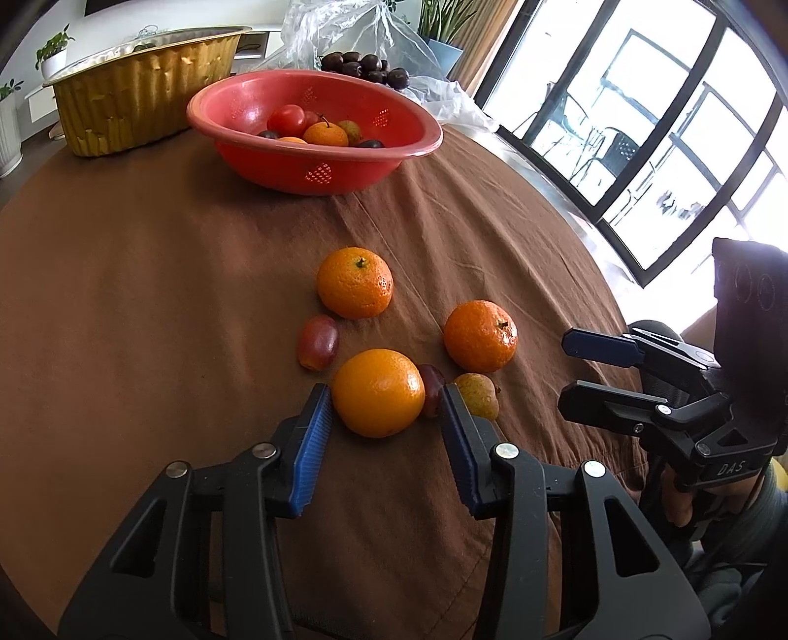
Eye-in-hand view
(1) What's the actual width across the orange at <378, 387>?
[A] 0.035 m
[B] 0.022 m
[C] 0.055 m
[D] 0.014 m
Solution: [A]
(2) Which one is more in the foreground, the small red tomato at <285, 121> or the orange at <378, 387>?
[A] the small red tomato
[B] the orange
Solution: [B]
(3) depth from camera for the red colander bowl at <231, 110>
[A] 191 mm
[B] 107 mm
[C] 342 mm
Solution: [A]
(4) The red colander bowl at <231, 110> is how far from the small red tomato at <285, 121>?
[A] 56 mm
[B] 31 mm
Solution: [A]
